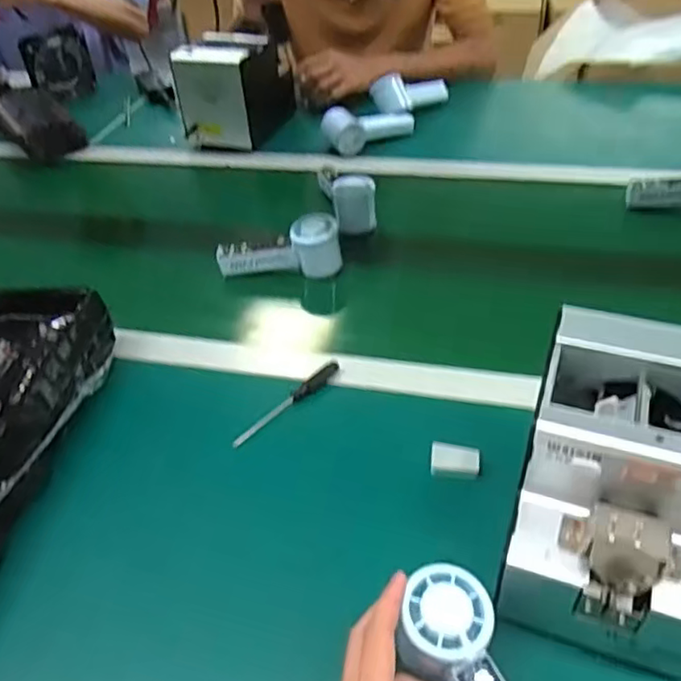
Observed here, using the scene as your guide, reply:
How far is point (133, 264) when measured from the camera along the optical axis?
1.86 meters

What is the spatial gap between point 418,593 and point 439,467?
14.8 centimetres

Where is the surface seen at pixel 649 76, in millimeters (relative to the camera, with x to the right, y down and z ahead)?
(574, -491, 1141)

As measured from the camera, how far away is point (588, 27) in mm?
1322

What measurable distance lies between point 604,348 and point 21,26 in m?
1.51

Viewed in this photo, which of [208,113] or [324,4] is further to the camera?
[324,4]

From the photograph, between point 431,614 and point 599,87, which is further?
point 599,87

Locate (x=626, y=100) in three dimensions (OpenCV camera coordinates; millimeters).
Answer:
(524, -440, 1124)

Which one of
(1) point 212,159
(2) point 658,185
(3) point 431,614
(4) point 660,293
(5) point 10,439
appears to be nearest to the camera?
(3) point 431,614

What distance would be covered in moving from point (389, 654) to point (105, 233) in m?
1.69

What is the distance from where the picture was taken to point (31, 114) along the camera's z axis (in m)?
1.35

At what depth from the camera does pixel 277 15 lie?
106.0 cm

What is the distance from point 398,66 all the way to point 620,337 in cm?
93.9

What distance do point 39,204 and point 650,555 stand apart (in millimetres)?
1743

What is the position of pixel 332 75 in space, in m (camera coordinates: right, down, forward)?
(-0.014, -0.494, 1.142)

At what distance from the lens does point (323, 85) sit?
112.0 cm

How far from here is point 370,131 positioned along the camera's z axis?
3.296ft

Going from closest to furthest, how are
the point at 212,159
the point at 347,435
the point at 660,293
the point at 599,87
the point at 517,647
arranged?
the point at 517,647
the point at 347,435
the point at 660,293
the point at 212,159
the point at 599,87

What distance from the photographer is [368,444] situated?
0.62 m

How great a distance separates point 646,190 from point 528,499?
0.58m

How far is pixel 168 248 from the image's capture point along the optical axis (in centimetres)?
185.6

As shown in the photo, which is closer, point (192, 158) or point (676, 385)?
point (676, 385)

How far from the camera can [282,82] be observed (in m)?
1.08
